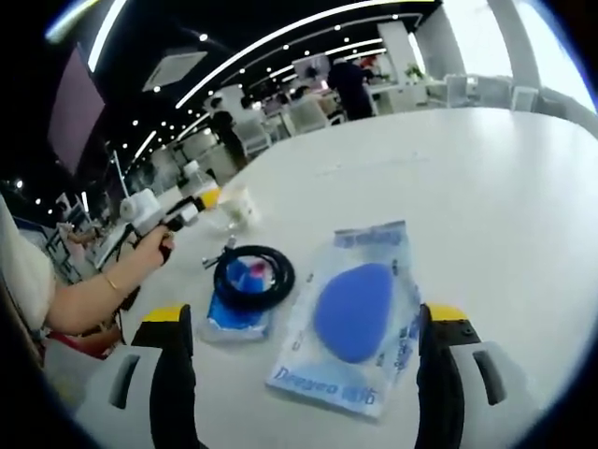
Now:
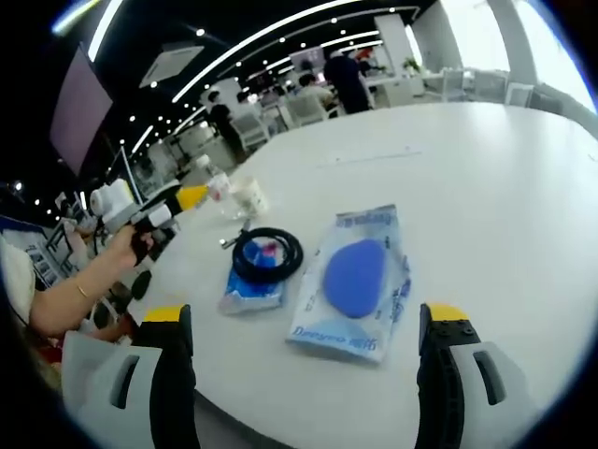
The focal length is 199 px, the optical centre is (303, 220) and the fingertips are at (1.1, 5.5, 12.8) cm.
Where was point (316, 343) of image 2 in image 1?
[301, 393]
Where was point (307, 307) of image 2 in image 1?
[295, 345]
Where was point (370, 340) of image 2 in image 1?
[368, 390]
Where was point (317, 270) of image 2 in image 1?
[308, 300]
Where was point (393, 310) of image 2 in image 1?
[400, 354]
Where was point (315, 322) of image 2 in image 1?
[302, 364]
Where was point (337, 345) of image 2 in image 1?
[327, 398]
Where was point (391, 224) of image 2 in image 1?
[399, 244]
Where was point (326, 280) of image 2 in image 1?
[319, 312]
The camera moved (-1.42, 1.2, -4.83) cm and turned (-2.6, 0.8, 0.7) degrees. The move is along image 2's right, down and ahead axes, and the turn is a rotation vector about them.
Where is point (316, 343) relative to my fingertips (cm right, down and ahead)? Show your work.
Match in image 1: (301, 393)
Lens distortion: too large to triangulate
Estimated depth ≈ 16.8 cm
Right of the camera ≈ 1.2 cm
Down from the camera ≈ 12.1 cm
From the fingertips = (right, down, depth) − fingertips = (1.2, 12.1, 16.8) − (1.1, 5.5, 12.8) = (0.1, 6.6, 4.0) cm
Between the fingers? no
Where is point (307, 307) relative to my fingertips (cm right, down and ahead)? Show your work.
Match in image 1: (295, 345)
Lens distortion: too large to triangulate
Estimated depth ≈ 22.0 cm
Right of the camera ≈ 0.5 cm
Down from the camera ≈ 10.4 cm
From the fingertips = (right, down, depth) − fingertips = (0.5, 10.4, 22.0) − (1.1, 5.5, 12.8) = (-0.6, 4.9, 9.2) cm
Between the fingers? no
